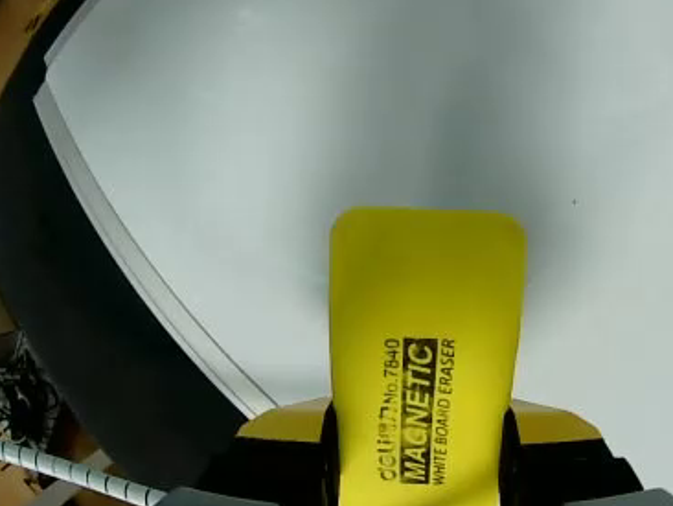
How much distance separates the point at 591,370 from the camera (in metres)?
0.144

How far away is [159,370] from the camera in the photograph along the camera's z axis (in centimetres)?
18.4

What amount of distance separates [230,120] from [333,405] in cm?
13.2

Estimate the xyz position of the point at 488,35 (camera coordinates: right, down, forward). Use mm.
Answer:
(64, -99, 145)

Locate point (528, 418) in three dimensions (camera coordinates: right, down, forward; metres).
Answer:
(0.046, 0.043, 0.083)

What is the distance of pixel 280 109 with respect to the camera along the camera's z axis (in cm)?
16.4

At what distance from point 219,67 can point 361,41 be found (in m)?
0.070

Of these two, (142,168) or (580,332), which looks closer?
(580,332)

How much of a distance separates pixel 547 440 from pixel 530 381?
87mm

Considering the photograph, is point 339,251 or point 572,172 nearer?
point 339,251

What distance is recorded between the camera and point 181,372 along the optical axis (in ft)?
0.594

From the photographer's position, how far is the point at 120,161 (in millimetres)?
182

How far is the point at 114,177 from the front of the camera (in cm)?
18.3

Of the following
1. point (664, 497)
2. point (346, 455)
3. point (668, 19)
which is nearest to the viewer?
point (664, 497)

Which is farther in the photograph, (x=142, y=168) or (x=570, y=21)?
(x=142, y=168)

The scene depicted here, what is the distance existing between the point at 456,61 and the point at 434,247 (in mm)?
107

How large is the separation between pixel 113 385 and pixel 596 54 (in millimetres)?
312

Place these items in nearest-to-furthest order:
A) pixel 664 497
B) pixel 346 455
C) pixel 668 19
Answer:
pixel 664 497 < pixel 346 455 < pixel 668 19

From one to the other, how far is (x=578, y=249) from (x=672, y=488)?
176 millimetres

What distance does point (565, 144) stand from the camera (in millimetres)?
142

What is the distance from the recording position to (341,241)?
3.66 inches

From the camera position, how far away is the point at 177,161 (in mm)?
175

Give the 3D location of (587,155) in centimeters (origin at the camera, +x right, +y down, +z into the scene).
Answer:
(10.8, -4.3, 14.0)
